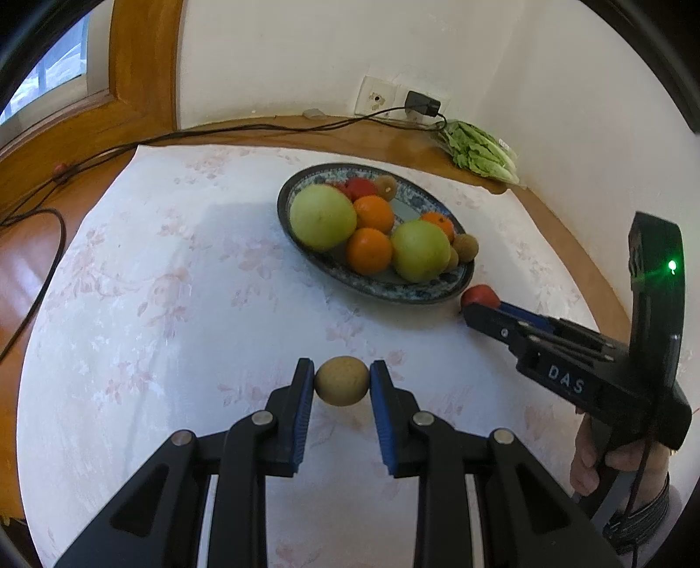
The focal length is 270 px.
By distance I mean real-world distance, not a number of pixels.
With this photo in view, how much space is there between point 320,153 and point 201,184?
16.4cm

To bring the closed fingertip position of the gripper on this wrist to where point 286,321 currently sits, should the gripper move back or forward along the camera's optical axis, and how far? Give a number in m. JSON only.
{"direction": "forward", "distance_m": 0.029}

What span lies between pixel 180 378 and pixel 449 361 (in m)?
0.170

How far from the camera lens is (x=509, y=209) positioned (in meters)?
0.359

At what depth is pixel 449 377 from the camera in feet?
0.540

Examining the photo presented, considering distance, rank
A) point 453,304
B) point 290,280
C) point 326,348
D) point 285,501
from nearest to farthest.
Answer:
point 285,501 < point 326,348 < point 290,280 < point 453,304

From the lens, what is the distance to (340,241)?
0.561ft

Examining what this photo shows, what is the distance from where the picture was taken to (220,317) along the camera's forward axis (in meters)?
0.149

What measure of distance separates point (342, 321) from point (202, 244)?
0.116 meters

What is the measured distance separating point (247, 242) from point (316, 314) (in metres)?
0.077

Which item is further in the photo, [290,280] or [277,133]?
[277,133]

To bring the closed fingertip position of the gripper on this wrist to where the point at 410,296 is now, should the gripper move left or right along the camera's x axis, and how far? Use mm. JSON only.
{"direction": "right", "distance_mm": 50}

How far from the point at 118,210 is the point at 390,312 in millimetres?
255

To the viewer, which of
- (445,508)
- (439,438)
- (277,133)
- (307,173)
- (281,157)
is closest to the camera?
(445,508)

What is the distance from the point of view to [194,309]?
0.483 ft

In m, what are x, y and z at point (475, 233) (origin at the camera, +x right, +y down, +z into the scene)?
(0.160, -0.076, 0.278)

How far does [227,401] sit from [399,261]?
139 mm

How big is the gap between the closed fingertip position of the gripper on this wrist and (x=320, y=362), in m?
0.022

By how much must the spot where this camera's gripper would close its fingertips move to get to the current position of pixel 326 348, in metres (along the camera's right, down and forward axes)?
(-0.007, -0.005, 0.025)

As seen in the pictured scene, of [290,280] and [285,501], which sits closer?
[285,501]

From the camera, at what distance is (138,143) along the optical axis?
0.252 m

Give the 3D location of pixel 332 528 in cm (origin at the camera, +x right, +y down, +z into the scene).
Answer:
(-0.3, 11.6, 9.8)

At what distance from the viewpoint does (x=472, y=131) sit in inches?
16.22

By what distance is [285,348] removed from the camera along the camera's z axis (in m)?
0.150

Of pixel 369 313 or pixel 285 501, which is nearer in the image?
pixel 285 501

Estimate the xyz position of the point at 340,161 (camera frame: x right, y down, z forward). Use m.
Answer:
(0.002, -0.173, 0.307)

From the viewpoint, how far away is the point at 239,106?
1.074 feet
